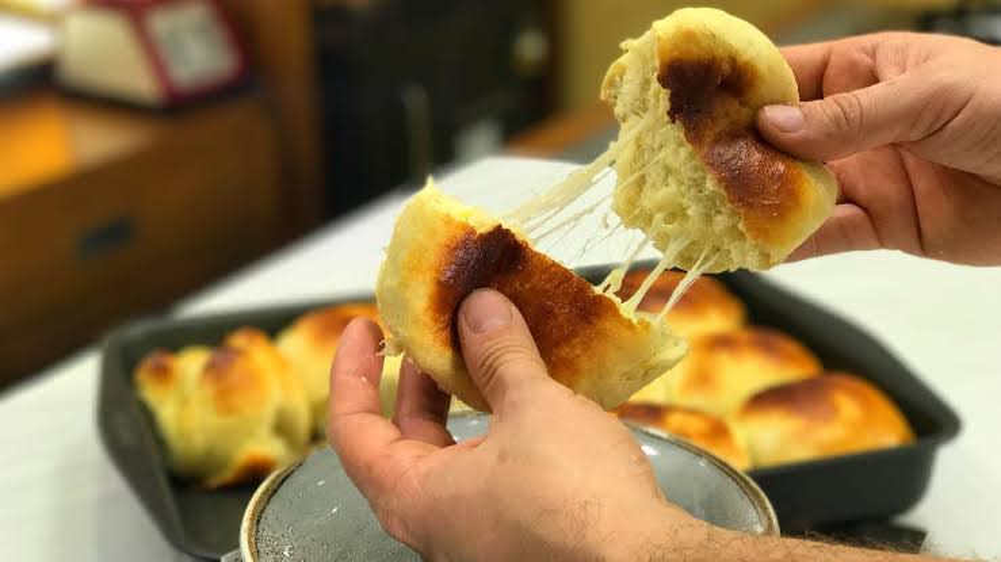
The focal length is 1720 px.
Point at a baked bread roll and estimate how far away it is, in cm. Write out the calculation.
Position in the image: (530, 282)
Edges: (386, 252), (665, 369)
Size in pixels = √((665 - 386)² + (369 - 252)²) = 303 px
Real size ≈ 9.0 cm
Distance = focal length · real size / size in pixels = 1720 · 9.0 / 303 = 51.1 cm
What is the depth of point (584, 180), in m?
0.542
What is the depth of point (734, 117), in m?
0.529
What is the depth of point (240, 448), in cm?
69.3
